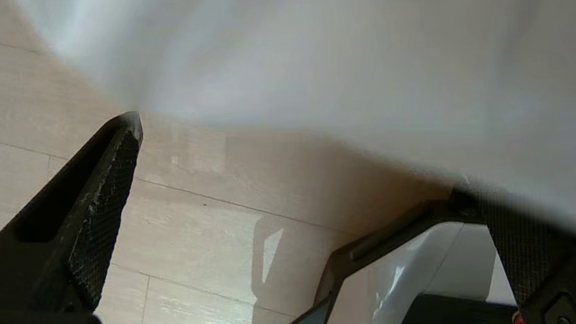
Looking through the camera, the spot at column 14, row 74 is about 31.5 inches away.
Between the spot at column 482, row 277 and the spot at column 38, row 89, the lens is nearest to the spot at column 482, row 277.
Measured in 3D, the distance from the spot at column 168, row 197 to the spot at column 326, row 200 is 12.2 inches.
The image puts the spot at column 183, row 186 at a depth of 31.6 inches.
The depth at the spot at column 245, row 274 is 32.7 inches.
